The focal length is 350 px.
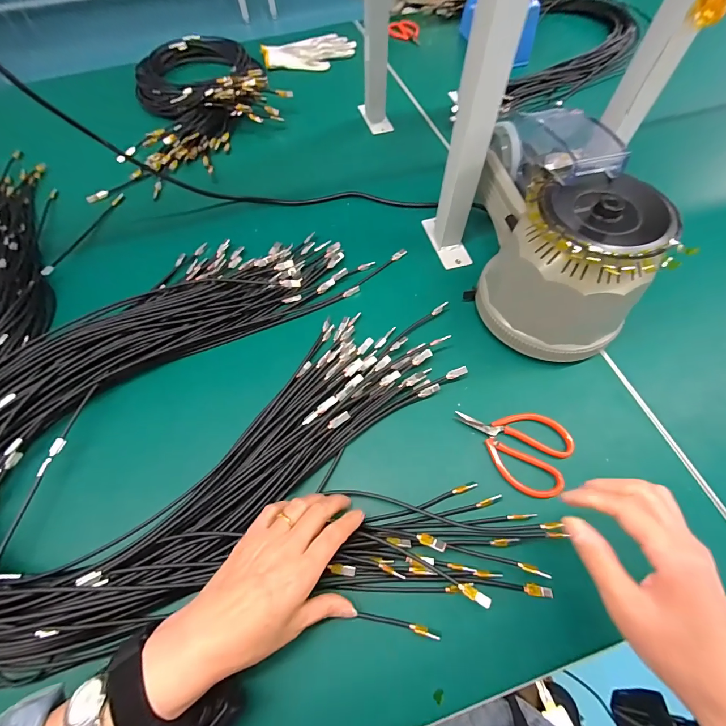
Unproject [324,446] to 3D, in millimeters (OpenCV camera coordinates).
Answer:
(-39, 84, 355)

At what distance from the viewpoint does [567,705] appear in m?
0.36

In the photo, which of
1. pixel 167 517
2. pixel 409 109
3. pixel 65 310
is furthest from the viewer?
pixel 409 109

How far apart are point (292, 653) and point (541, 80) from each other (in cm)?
98.6

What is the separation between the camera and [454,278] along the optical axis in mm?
464

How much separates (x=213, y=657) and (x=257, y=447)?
16.0cm

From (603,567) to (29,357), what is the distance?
1.922 feet

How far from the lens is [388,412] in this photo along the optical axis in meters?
0.38

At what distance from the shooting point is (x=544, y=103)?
0.68 metres

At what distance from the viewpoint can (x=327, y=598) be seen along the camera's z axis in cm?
28.1

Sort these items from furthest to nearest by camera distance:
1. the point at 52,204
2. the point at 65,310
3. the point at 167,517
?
the point at 52,204 → the point at 65,310 → the point at 167,517

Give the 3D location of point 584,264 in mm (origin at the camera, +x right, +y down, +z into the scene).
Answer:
(197, -87, 313)

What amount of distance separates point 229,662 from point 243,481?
135 mm

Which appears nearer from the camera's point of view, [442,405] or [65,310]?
[442,405]

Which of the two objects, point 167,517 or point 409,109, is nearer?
point 167,517

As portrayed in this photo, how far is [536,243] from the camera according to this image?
0.33 meters

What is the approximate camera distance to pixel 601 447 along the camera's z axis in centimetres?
35.8

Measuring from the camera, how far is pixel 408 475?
0.35 m

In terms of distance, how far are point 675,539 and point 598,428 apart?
0.16 meters

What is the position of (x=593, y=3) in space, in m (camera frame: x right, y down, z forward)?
(0.550, -0.858, 0.838)

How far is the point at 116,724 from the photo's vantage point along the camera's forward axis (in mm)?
211

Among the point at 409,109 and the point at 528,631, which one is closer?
the point at 528,631

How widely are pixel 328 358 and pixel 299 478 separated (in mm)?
130
